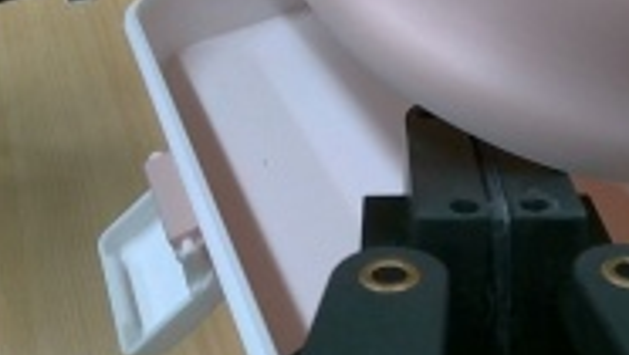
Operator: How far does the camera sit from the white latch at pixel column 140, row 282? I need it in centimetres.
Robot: ~20.5 centimetres
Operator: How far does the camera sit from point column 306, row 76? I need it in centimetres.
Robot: ~25.7 centimetres
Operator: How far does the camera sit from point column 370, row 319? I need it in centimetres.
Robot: ~6.6 centimetres
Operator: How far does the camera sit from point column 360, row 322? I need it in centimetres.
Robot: ~6.5 centimetres
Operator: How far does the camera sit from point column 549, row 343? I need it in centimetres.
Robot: ~8.0 centimetres
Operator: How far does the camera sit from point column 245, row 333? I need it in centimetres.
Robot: ~15.5 centimetres
